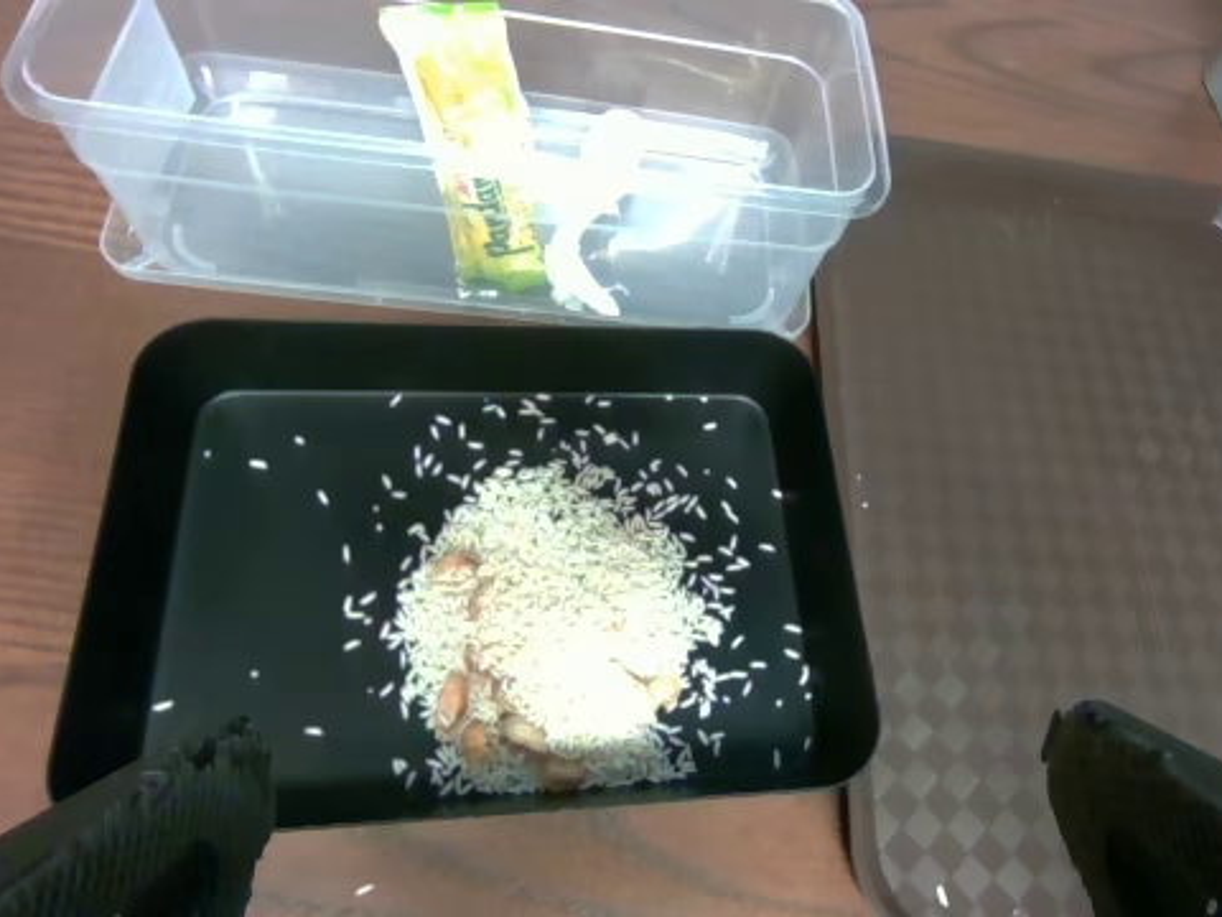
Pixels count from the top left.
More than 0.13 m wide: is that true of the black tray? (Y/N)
Y

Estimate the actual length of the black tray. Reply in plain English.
The estimate for the length of the black tray is 0.28 m.

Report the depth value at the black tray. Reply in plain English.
The depth of the black tray is 0.32 m.

